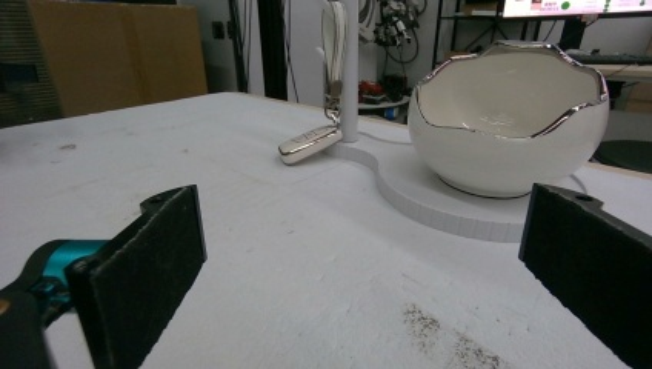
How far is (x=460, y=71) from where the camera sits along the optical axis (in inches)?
11.46

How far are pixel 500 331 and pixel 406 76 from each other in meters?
3.229

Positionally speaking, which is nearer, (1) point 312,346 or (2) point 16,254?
(1) point 312,346

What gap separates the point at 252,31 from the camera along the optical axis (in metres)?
1.586

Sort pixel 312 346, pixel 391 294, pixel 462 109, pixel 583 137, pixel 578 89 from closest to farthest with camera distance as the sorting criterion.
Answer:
pixel 312 346, pixel 391 294, pixel 583 137, pixel 578 89, pixel 462 109

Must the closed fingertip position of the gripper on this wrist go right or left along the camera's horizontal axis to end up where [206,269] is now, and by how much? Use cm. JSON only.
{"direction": "left", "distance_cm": 8.0}

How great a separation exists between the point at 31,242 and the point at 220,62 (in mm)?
2093

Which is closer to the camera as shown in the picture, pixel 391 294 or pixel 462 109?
pixel 391 294

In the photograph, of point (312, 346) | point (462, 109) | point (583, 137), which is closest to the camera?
point (312, 346)

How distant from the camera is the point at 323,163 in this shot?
1.159 ft

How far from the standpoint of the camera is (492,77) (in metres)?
0.285

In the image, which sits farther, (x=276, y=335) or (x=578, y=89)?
(x=578, y=89)

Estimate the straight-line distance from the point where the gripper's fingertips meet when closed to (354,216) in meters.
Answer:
0.145

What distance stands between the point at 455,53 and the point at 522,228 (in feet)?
9.867

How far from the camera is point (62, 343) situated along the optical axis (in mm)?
154

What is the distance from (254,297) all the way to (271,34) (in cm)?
132.5

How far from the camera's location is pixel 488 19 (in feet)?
8.694

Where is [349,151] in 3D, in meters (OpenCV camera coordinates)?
(0.026, -0.035, 0.360)

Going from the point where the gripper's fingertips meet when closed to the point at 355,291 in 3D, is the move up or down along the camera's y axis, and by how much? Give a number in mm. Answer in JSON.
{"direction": "down", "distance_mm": 53}

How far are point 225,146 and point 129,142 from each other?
0.132m

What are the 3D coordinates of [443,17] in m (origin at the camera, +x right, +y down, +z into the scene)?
(0.980, -1.382, 2.758)

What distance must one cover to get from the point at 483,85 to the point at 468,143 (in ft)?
0.335

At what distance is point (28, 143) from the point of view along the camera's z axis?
429 mm

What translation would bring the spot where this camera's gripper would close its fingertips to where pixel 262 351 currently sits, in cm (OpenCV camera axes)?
(-3.7, 6.9, 3.8)

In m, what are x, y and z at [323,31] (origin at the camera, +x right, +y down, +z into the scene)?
(-0.002, -0.153, 0.334)

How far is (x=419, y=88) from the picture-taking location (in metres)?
0.270

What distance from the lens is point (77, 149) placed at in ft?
1.330
